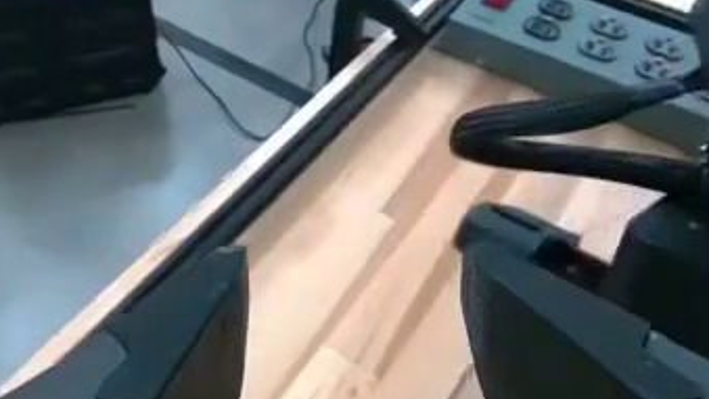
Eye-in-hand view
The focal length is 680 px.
Measured from the camera, the farther of the grey power strip @ column 572, row 19 and the point at column 657, row 383 is the grey power strip @ column 572, row 19.
The range from the camera to the point at column 95, row 141 is 67in.
The picture puts the point at column 427, row 88 at a depth of 24in.
The distance between the lens and the point at column 427, row 84 is 24in.
Of the pair the point at column 180, row 351 and the point at column 101, row 264, the one farther out is the point at column 101, row 264.
The estimated distance from the point at column 95, row 141 to the grey power strip @ column 572, row 19 is 55in.
The distance from the camera to the point at column 396, row 333 is 18in.
